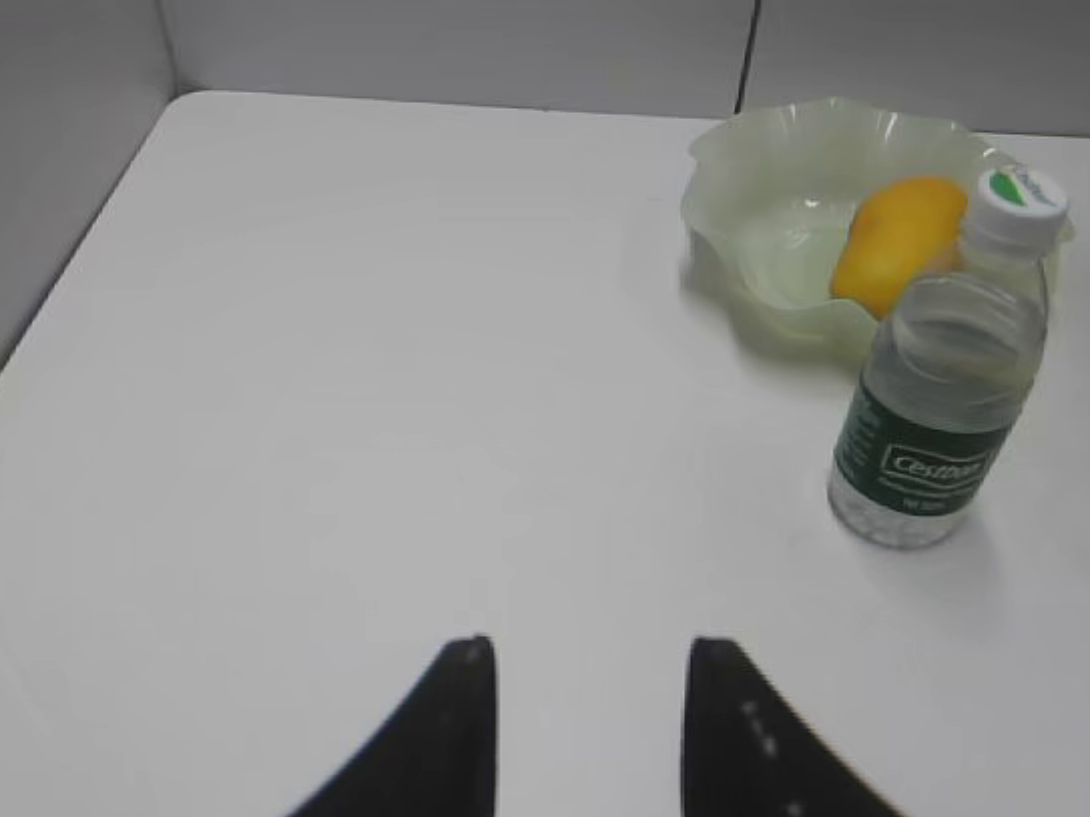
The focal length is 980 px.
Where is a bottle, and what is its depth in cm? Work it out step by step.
Location: (948, 376)
Edge pixels: (881, 323), (1029, 390)
Apparent span = √((1029 - 881)² + (390 - 323)²) = 162 px
Actual span ≈ 6.0 cm
Depth = focal length · actual span / apparent span = 980 · 6.0 / 162 = 36.3 cm
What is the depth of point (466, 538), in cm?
43.3
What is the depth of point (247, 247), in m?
0.57
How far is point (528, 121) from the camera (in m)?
0.68
